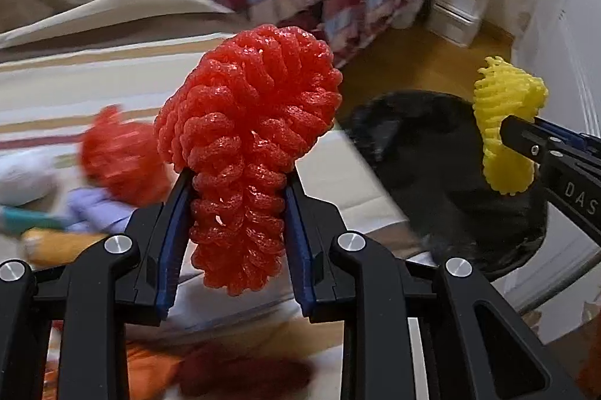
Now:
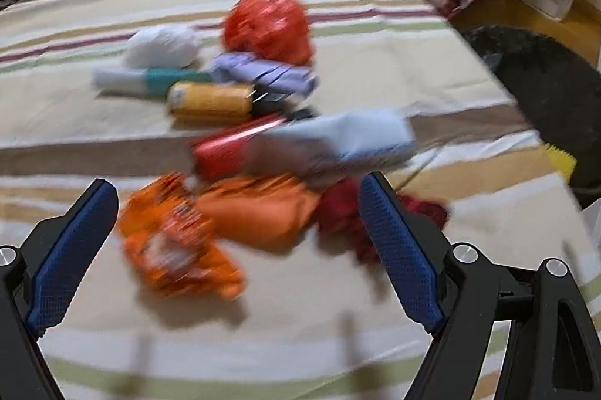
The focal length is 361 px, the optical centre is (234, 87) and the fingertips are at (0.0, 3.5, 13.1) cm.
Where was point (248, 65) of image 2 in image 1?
[101, 206]
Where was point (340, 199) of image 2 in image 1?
[196, 366]
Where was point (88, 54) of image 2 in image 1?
out of view
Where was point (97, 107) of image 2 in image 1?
out of view
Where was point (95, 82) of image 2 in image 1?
out of view
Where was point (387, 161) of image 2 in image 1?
[244, 321]
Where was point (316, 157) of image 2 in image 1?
[164, 330]
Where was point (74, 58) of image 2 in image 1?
out of view
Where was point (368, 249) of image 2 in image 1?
out of view
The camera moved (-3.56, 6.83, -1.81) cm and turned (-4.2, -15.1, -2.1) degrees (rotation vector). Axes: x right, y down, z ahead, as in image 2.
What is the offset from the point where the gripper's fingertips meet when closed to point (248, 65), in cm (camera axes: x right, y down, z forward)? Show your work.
In image 1: (101, 206)
Lens distortion: too large to triangulate
Depth ~ 23.1 cm
Right of the camera = (x - centre x) * depth / focal length = (248 - 234) * 23.1 / 361 = 0.9 cm
Down from the camera = (y - centre y) * depth / focal length = (65 - 87) * 23.1 / 361 = -1.4 cm
From the fingertips = (right, down, depth) - fingertips = (0.9, -1.4, 23.1) - (0.0, 3.5, 13.1) = (0.9, -4.9, 10.0) cm
Is that point where the fingertips would close? no
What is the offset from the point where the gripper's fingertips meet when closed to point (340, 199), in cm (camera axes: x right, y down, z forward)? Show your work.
In image 1: (196, 366)
Lens distortion: too large to triangulate
Depth ~ 15.7 cm
Right of the camera ~ 4.9 cm
Down from the camera ~ 5.2 cm
From the fingertips = (right, down, depth) - fingertips = (4.9, 5.2, 15.7) - (0.0, 3.5, 13.1) = (4.9, 1.7, 2.6) cm
Is that point where the fingertips would close? no
